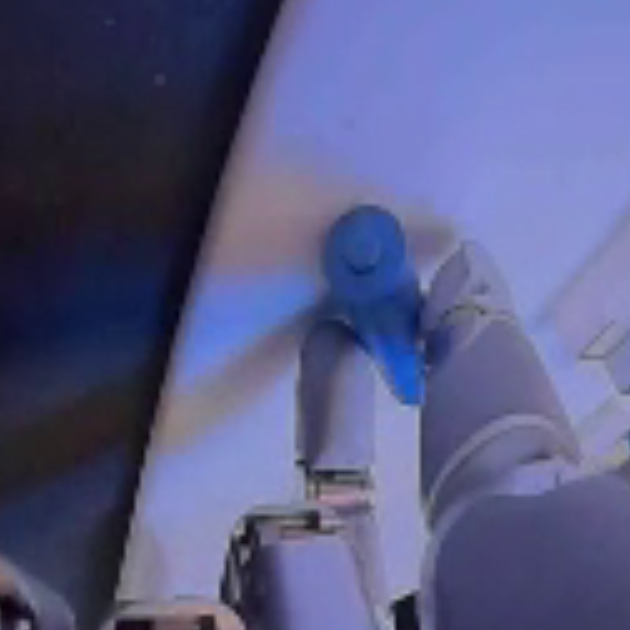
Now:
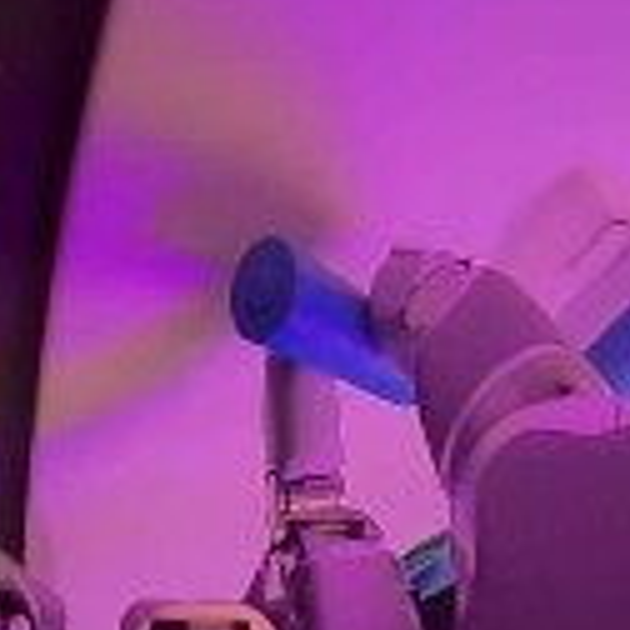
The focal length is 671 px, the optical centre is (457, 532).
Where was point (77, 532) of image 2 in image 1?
[181, 539]
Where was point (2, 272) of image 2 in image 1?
[137, 287]
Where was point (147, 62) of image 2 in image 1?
[310, 76]
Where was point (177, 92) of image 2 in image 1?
[334, 105]
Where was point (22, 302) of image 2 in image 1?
[153, 315]
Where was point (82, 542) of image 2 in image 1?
[185, 549]
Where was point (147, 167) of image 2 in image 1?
[296, 179]
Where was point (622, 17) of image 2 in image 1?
out of view
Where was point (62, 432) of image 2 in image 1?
[180, 441]
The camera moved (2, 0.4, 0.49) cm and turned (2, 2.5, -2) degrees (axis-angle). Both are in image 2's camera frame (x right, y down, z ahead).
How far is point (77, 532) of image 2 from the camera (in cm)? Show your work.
Same point in image 1: (181, 539)
Lens distortion: too large to triangulate
Estimated depth ≈ 16.4 cm
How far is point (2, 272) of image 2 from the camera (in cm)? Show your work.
Same point in image 1: (137, 287)
Lens distortion: too large to triangulate
Estimated depth ≈ 9.2 cm
